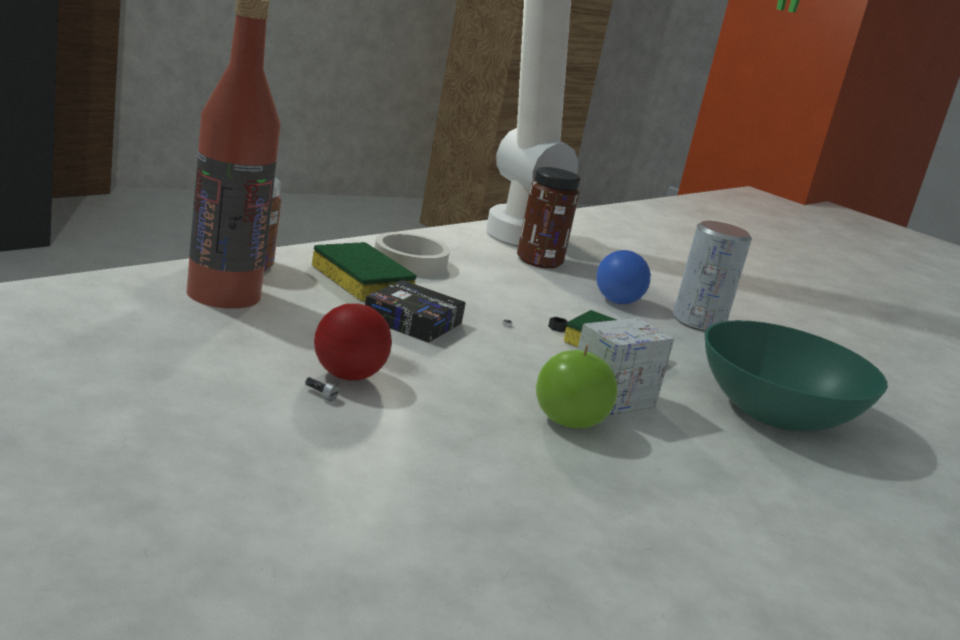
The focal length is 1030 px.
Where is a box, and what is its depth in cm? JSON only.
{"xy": [417, 310], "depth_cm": 105.8}
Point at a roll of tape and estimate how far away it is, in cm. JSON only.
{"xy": [415, 247], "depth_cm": 130.4}
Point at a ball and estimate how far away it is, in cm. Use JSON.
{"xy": [352, 341], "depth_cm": 89.9}
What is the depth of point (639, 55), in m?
4.74
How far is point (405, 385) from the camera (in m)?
0.95
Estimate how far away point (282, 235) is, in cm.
370.2
